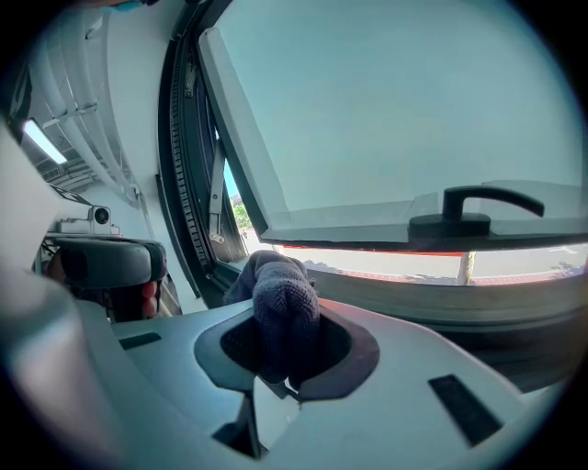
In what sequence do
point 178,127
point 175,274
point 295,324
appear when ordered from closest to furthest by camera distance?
1. point 295,324
2. point 178,127
3. point 175,274

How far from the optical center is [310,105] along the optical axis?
0.188m

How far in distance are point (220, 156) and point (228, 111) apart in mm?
132

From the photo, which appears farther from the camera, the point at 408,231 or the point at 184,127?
the point at 184,127

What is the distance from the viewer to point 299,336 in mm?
73

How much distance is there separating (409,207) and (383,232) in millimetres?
57

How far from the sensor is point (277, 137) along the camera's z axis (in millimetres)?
255

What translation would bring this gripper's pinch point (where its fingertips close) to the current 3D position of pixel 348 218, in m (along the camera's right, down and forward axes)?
(0.112, -0.077, 0.139)

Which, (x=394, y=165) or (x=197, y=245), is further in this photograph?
(x=197, y=245)

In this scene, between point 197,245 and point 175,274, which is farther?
point 175,274

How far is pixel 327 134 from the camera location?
0.200 metres

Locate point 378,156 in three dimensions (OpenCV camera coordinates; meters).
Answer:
(0.129, -0.110, 0.172)

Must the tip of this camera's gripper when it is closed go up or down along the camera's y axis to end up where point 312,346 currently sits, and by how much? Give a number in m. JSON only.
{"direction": "down", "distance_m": 0.023}

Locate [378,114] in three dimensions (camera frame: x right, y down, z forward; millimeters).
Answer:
(122, -165, 143)

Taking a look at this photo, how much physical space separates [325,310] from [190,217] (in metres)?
0.305

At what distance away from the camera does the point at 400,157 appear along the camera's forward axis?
0.154 metres

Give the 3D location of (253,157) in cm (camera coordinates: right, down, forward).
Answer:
(-9.6, -18.3, 31.7)

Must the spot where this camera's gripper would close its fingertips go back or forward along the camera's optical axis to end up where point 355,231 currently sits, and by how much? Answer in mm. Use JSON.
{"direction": "forward", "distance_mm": 123}

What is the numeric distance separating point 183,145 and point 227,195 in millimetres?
165

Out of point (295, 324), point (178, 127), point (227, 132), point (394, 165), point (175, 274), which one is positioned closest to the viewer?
point (295, 324)

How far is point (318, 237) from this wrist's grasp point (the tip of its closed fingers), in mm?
175

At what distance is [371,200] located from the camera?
0.682 feet

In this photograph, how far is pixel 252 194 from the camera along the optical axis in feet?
1.149

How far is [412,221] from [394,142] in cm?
11.4

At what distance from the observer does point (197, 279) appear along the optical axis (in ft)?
0.928

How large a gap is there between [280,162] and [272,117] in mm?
98

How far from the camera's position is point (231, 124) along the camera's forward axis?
296 millimetres
